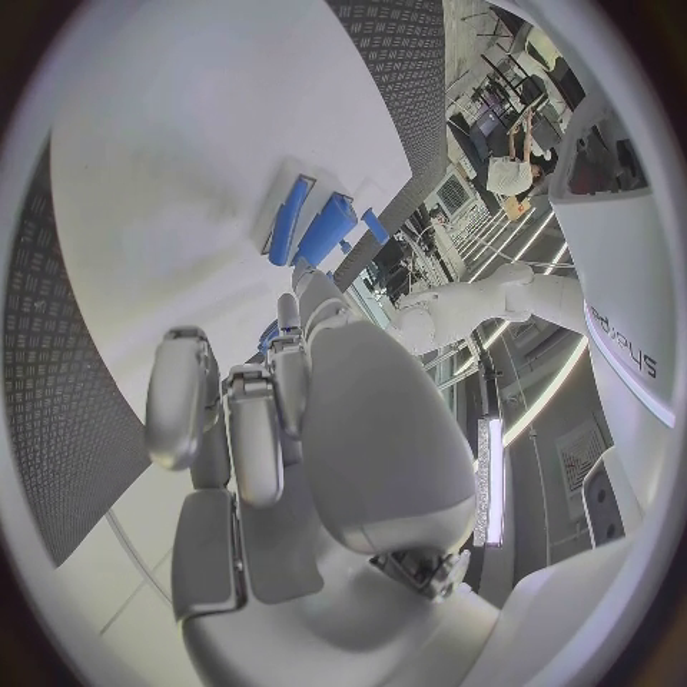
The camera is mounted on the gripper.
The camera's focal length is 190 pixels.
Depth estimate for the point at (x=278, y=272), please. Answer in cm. Roughly 19.9 cm
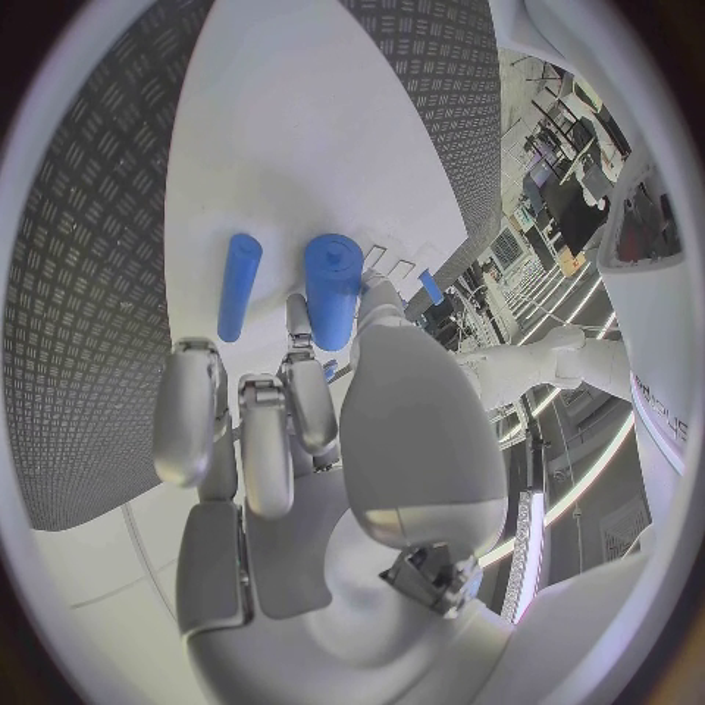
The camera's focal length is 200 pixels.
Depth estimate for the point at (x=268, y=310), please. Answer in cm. Roughly 13.3 cm
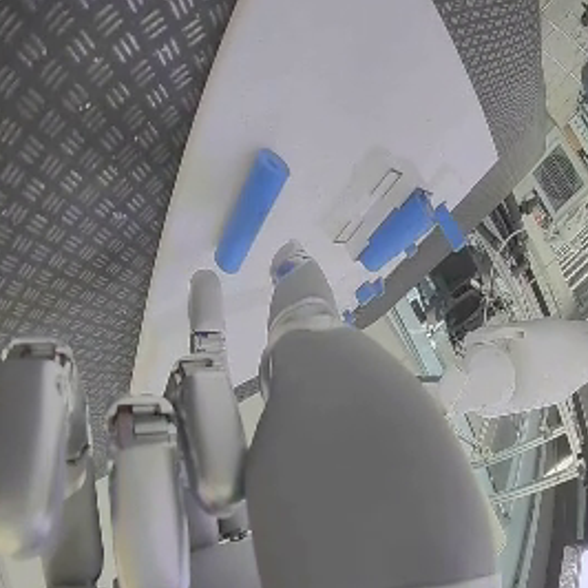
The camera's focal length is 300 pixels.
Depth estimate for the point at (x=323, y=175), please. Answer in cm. Roughly 16.2 cm
